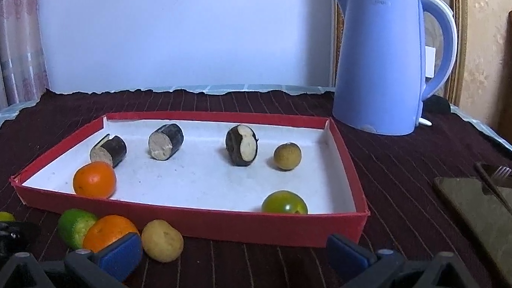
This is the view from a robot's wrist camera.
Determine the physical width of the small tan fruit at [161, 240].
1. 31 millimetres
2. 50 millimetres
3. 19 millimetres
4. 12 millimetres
1
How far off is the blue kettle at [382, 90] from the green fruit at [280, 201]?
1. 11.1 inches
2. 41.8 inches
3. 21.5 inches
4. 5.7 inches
1
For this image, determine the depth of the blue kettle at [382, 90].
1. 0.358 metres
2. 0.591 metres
1
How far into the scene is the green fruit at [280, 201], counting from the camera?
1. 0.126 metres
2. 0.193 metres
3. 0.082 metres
2
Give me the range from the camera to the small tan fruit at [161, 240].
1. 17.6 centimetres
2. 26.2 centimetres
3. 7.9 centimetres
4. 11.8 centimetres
1
